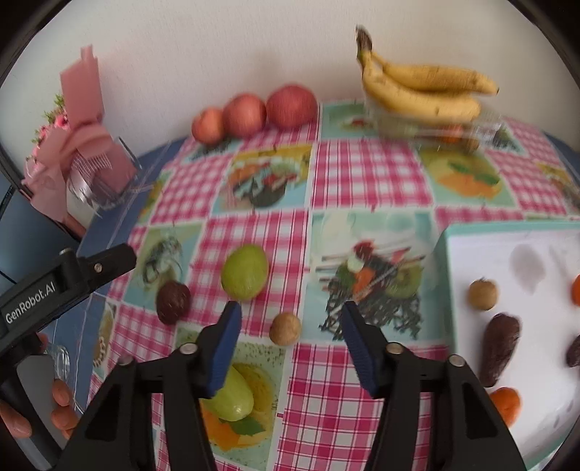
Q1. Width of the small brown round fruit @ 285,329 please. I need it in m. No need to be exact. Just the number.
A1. 0.02

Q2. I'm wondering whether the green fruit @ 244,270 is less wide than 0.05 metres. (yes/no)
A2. Yes.

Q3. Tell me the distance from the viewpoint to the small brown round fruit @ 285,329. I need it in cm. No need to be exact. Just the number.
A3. 15

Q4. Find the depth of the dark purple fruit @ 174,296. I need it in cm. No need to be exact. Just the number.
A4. 18

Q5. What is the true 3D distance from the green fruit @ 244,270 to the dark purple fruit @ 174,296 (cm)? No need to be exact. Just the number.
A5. 8

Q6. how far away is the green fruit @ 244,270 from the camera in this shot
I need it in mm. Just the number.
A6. 169

